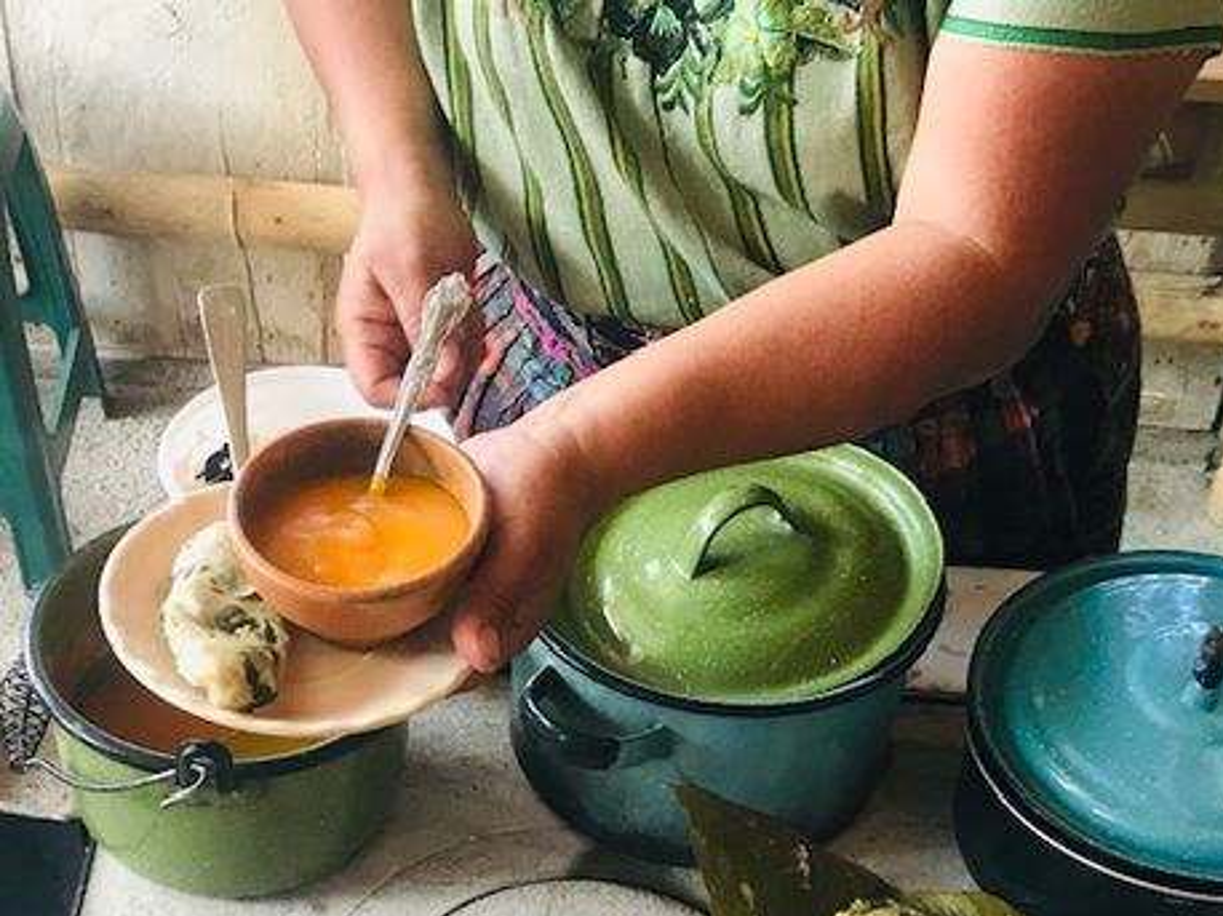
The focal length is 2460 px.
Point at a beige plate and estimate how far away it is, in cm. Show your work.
Pixel: (311, 660)
Edges: (102, 578), (428, 706)
Size in the image = √((428 - 102)² + (706 - 578)²) = 350 px
True size ≈ 16.5 cm
Distance = focal length · true size / size in the image = 2460 · 16.5 / 350 = 116.0 cm
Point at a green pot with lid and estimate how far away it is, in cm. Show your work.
Pixel: (732, 650)
Edges: (540, 794), (925, 506)
Size in the image = √((925 - 540)² + (794 - 506)²) = 481 px
True size ≈ 25.0 cm
Distance = focal length · true size / size in the image = 2460 · 25.0 / 481 = 127.9 cm
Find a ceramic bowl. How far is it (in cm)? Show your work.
Pixel: (340, 460)
Edges: (230, 500), (476, 556)
Size in the image = √((476 - 230)² + (556 - 500)²) = 252 px
True size ≈ 11.7 cm
Distance = focal length · true size / size in the image = 2460 · 11.7 / 252 = 114.2 cm
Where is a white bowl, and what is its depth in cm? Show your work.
Pixel: (268, 417)
Edges: (156, 452), (436, 409)
Size in the image = √((436 - 156)² + (452 - 409)²) = 283 px
True size ≈ 19.4 cm
Distance = focal length · true size / size in the image = 2460 · 19.4 / 283 = 168.6 cm
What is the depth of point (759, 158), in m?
1.331
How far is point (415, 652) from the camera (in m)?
1.162
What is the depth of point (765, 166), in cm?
133.4
